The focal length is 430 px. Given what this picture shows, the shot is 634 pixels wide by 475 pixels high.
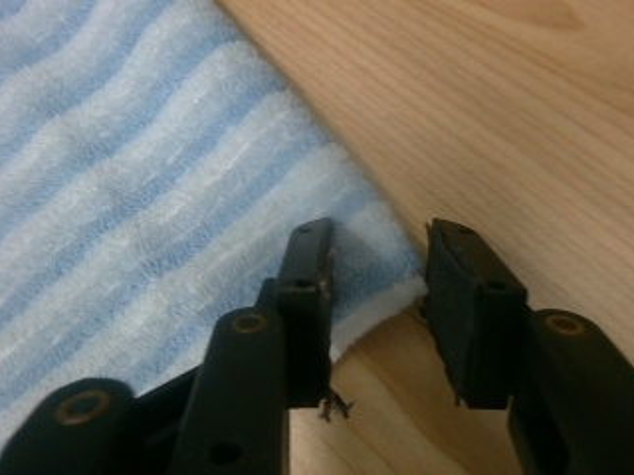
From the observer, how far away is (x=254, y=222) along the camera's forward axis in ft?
0.344

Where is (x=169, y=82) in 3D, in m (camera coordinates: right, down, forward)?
(-0.041, -0.044, 0.123)

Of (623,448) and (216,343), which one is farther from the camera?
(216,343)

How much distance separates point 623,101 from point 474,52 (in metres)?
0.043

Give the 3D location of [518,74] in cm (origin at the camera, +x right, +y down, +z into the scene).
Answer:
(5.7, -4.6, 11.8)

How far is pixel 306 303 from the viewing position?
75 millimetres

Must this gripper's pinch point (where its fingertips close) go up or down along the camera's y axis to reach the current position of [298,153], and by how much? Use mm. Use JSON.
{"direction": "up", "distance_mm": 27}

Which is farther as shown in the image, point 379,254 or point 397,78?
point 397,78

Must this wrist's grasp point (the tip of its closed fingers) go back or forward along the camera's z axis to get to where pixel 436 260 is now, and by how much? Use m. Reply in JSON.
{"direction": "back", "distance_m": 0.024}

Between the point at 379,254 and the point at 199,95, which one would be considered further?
the point at 199,95

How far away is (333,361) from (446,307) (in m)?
0.036

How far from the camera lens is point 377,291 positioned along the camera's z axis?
0.307 ft

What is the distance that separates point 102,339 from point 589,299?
4.73 inches

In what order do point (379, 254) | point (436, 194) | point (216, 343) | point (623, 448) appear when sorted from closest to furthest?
1. point (623, 448)
2. point (216, 343)
3. point (379, 254)
4. point (436, 194)

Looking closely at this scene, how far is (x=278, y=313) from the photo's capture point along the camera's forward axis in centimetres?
7.5

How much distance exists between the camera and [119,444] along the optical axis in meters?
0.055

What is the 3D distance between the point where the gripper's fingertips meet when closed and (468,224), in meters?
0.028

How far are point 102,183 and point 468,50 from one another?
0.357ft

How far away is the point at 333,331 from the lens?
95mm

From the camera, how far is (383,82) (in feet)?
0.401

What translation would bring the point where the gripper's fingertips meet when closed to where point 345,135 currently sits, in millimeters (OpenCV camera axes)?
(-6, -35, 9)

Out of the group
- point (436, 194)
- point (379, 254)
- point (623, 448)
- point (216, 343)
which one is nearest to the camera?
point (623, 448)

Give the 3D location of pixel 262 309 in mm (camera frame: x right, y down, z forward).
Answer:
(-9, 12, 75)

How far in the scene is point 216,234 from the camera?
10.6 cm

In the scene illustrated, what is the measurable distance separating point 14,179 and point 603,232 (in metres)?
0.162

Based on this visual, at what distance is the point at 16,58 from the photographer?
13.7 centimetres
